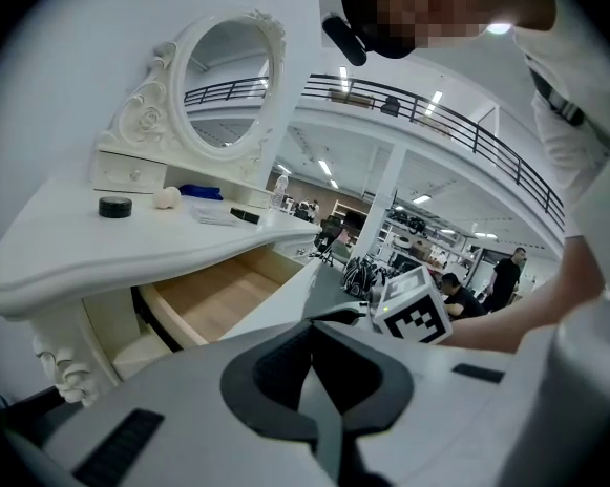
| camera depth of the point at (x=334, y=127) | 96.9 in |
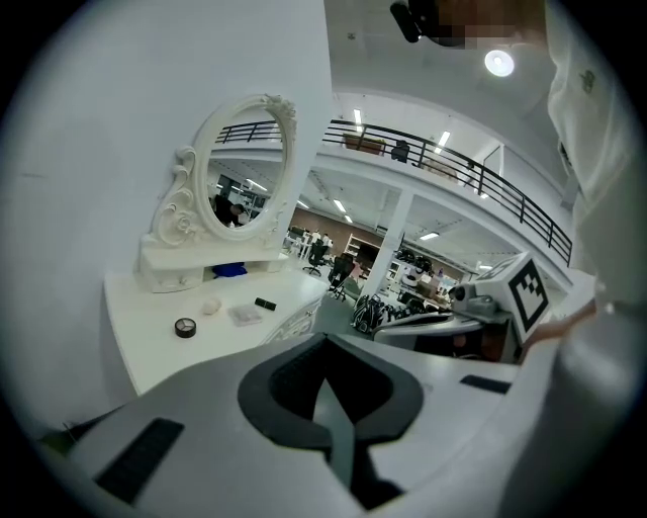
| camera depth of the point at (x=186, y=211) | 15.8 in |
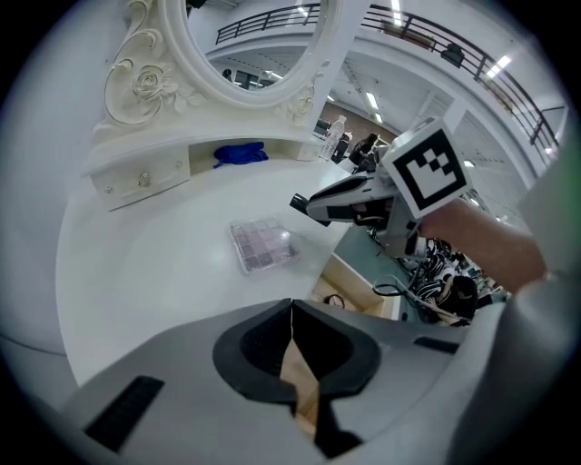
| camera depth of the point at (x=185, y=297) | 4.7 in |
